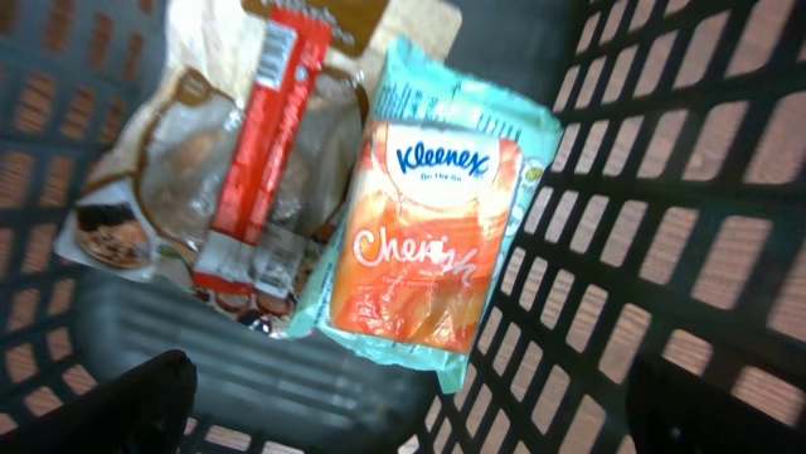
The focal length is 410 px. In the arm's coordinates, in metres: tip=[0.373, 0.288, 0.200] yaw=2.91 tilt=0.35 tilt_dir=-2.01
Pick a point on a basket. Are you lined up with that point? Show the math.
Basket: at (656, 259)
Spot straight below the gripper: (391, 310)
Gap right in the picture ≈ 0.090 m
Gap up in the picture ≈ 0.019 m
Picture right, in the arm's axes = (cos(yaw), sin(yaw)) = (cos(2.91), sin(2.91)) = (-0.973, 0.230)
Picture up, in the arm's axes = (-sin(yaw), cos(yaw)) = (-0.230, -0.973)
Move = gap right × picture right + gap up × picture up = 0.090 × (-0.973, 0.230) + 0.019 × (-0.230, -0.973) = (-0.092, 0.002) m
Goal = tip + move = (0.373, 0.288) + (-0.092, 0.002) = (0.281, 0.290) m
Distance to move = √((-0.092)² + 0.002²) = 0.092 m
Lined up (within 0.02 m)? 0.092 ≥ 0.02, so no
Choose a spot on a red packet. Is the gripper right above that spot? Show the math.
Red packet: at (297, 35)
Spot straight below the gripper: (391, 310)
Gap right in the picture ≈ -0.046 m
Gap up in the picture ≈ 0.121 m
Picture right, in the arm's axes = (cos(yaw), sin(yaw)) = (cos(2.91), sin(2.91)) = (-0.973, 0.230)
Picture up, in the arm's axes = (-sin(yaw), cos(yaw)) = (-0.230, -0.973)
Move = gap right × picture right + gap up × picture up = -0.046 × (-0.973, 0.230) + 0.121 × (-0.230, -0.973) = (0.017, -0.128) m
Goal = tip + move = (0.373, 0.288) + (0.017, -0.128) = (0.390, 0.160) m
Distance to move = √(0.017² + (-0.128)²) = 0.129 m
Lined up (within 0.02 m)? 0.129 ≥ 0.02, so no
